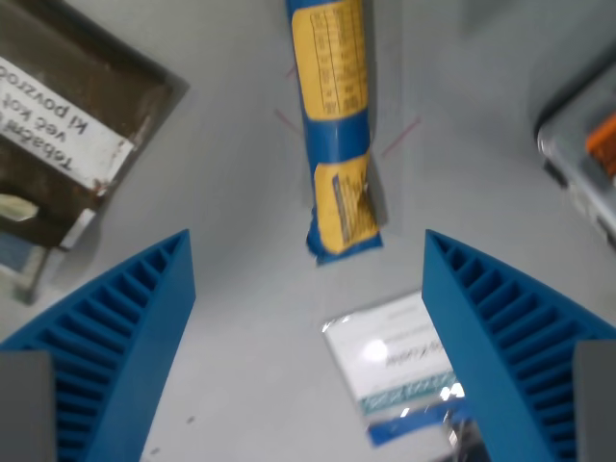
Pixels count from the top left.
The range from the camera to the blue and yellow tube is 0.26 meters.
